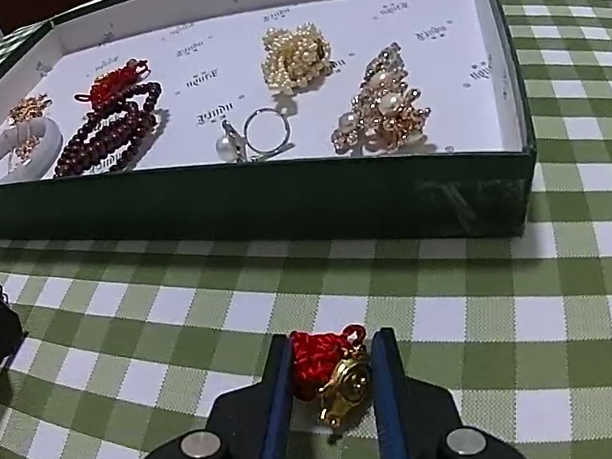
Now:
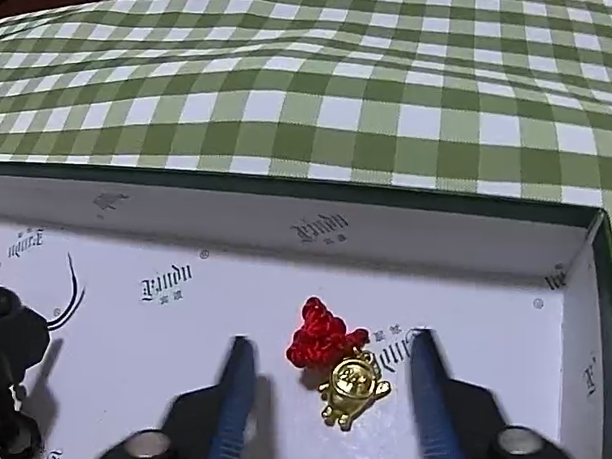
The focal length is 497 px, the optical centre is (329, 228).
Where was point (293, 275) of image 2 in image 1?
[342, 0]
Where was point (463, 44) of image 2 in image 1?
out of view
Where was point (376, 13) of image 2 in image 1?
out of view
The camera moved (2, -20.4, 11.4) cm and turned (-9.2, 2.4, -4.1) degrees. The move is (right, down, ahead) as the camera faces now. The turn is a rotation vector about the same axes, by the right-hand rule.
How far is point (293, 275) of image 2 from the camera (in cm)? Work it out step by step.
Match in image 1: (342, 0)
Lens distortion: too large to triangulate
Depth ≈ 15.2 cm
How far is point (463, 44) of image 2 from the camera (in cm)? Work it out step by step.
Match in image 1: out of view, so can't triangulate
Depth ≈ 24.1 cm
